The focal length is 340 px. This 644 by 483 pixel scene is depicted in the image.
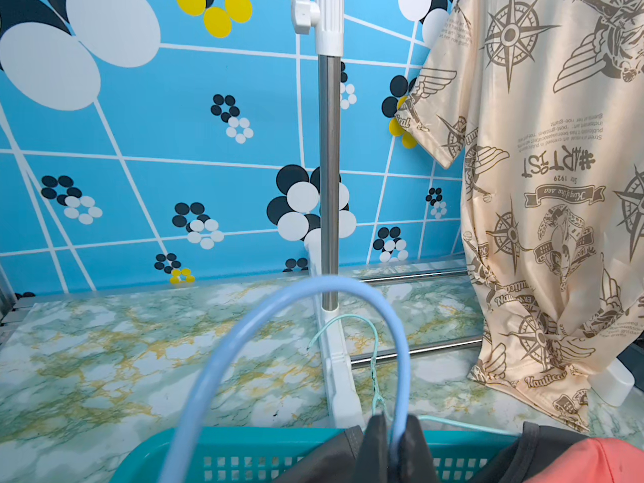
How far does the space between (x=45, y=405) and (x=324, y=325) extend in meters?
0.318

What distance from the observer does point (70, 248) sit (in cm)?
60.2

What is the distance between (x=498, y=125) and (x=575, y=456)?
41.2 centimetres

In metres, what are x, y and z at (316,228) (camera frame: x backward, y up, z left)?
(-0.666, 0.024, 0.003)

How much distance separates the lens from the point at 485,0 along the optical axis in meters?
0.434

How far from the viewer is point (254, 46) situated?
19.99 inches

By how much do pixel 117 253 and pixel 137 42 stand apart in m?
0.302

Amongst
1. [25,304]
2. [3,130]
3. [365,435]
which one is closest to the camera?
[365,435]

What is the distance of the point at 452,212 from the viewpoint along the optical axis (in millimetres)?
701

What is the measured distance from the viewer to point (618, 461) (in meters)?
0.183

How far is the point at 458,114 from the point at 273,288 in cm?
41.5

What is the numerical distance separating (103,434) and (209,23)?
0.481 metres

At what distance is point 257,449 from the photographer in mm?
290

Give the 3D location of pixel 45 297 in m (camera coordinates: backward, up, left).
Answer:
(-0.614, -0.082, 0.415)

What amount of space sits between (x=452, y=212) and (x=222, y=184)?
45.8cm

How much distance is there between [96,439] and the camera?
0.409 m

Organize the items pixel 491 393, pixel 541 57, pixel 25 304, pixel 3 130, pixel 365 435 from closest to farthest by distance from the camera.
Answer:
pixel 365 435, pixel 541 57, pixel 491 393, pixel 3 130, pixel 25 304

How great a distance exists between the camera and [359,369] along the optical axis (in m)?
0.471

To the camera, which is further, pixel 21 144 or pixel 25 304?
pixel 25 304

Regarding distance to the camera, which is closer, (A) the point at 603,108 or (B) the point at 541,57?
(A) the point at 603,108

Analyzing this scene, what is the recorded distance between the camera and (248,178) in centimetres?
59.6

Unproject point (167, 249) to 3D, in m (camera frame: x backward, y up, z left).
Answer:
(-0.632, -0.013, 0.252)

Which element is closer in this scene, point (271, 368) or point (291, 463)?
point (291, 463)
